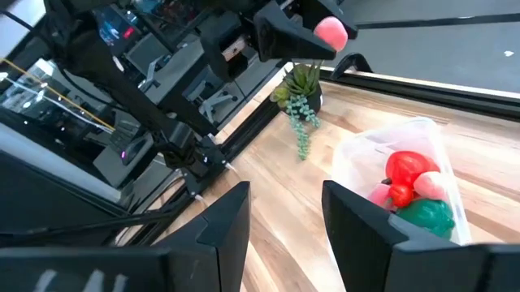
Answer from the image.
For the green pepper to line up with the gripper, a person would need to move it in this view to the left.
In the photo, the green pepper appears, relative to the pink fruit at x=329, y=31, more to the right.
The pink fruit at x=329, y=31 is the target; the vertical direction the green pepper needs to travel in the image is up.
